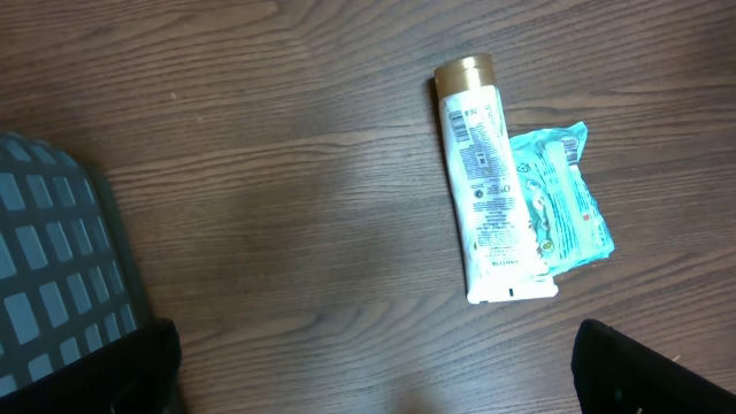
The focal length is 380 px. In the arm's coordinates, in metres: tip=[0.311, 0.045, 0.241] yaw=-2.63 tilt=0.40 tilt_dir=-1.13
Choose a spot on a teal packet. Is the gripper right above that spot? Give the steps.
Teal packet: at (568, 223)
Going straight down, the gripper lands at: (360, 229)
Gap right in the image ≈ 0.177 m
Gap up in the image ≈ 0.009 m
Image right, in the arm's axes = (cos(yaw), sin(yaw)) = (cos(-2.63), sin(-2.63)) = (-0.872, -0.490)
Image up, in the arm's axes = (-sin(yaw), cos(yaw)) = (0.490, -0.872)
Move = gap right × image right + gap up × image up = 0.177 × (-0.872, -0.490) + 0.009 × (0.490, -0.872) = (-0.150, -0.095) m
Target = tip + move = (0.311, 0.045) + (-0.150, -0.095) = (0.161, -0.050) m
Distance to move = √((-0.150)² + (-0.095)²) = 0.178 m
Lined up (within 0.02 m)? 0.178 ≥ 0.02, so no
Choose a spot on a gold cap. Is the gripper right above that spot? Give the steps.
Gold cap: at (466, 74)
Going straight down, the gripper lands at: (360, 229)
Gap right in the image ≈ 0.081 m
Gap up in the image ≈ 0.129 m
Image right, in the arm's axes = (cos(yaw), sin(yaw)) = (cos(-2.63), sin(-2.63)) = (-0.872, -0.490)
Image up, in the arm's axes = (-sin(yaw), cos(yaw)) = (0.490, -0.872)
Move = gap right × image right + gap up × image up = 0.081 × (-0.872, -0.490) + 0.129 × (0.490, -0.872) = (-0.007, -0.152) m
Target = tip + move = (0.311, 0.045) + (-0.007, -0.152) = (0.304, -0.107) m
Distance to move = √((-0.007)² + (-0.152)²) = 0.152 m
Lined up (within 0.02 m)? 0.152 ≥ 0.02, so no
